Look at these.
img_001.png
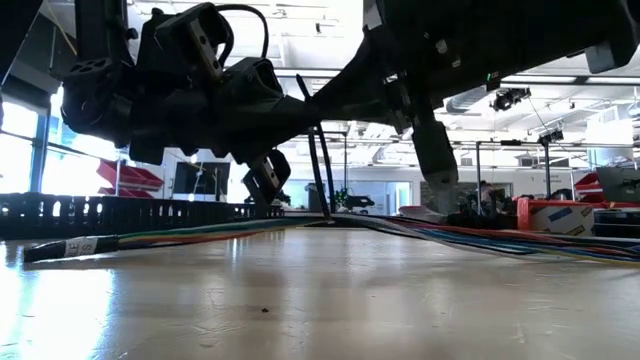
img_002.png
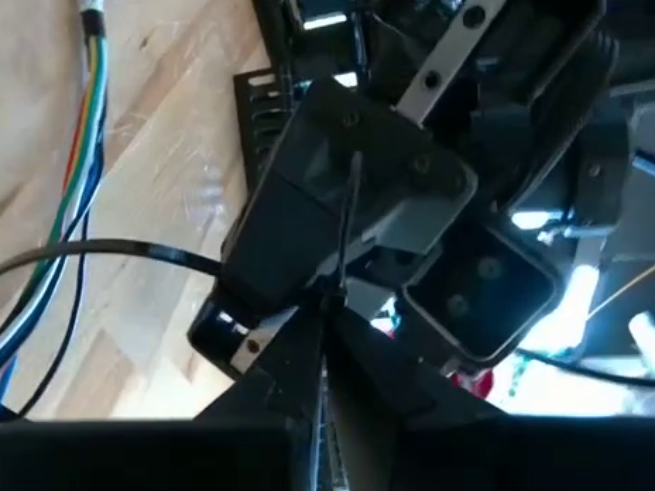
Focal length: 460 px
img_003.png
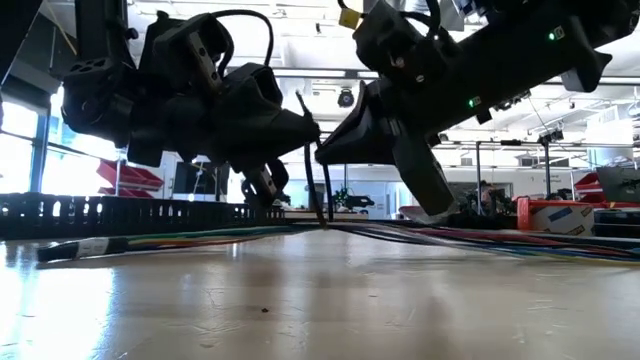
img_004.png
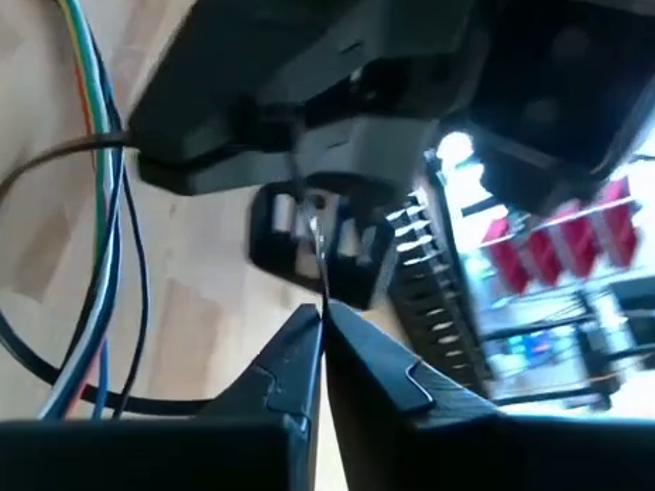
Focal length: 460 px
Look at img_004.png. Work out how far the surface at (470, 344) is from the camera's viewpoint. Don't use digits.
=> forty-one centimetres
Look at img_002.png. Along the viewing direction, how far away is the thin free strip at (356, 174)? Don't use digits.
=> thirteen centimetres
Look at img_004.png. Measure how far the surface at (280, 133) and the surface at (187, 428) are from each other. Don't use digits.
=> six centimetres
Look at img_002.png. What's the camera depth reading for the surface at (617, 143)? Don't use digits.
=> twenty-one centimetres
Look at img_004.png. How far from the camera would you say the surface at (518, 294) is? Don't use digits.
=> three hundred seventy-one centimetres
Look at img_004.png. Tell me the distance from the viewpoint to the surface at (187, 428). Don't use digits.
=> three centimetres
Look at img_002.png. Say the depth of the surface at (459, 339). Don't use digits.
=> eighteen centimetres
